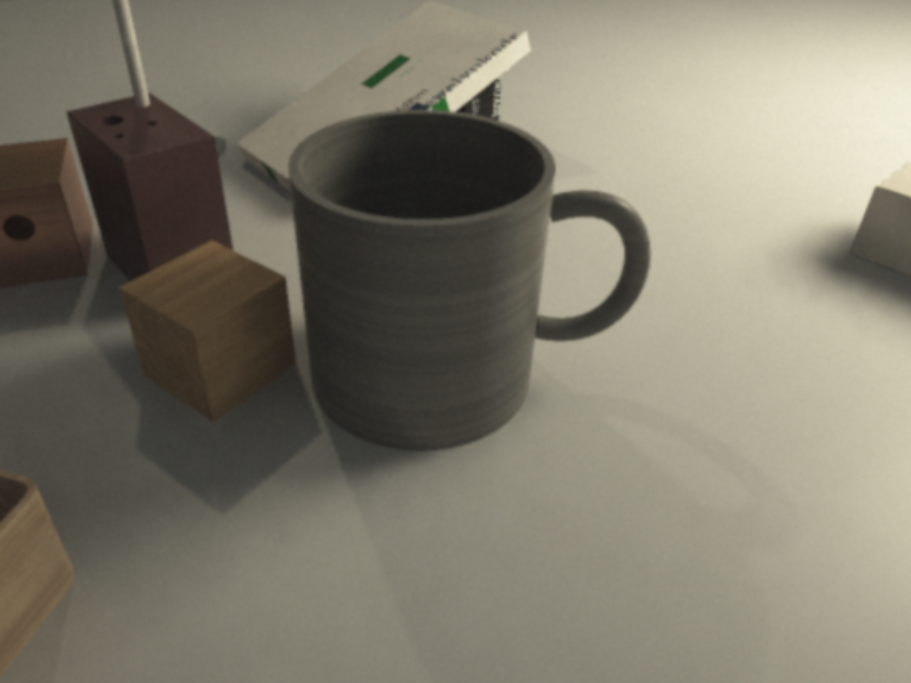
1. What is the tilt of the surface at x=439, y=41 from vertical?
Roughly 68°.
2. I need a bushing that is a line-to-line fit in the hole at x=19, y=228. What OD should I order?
Roughly 1.4 cm.
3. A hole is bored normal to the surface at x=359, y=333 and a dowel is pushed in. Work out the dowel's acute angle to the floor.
Roughly 0°.
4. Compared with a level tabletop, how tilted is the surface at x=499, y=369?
Roughly 90°.
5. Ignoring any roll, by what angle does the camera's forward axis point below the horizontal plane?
Roughly 39°.
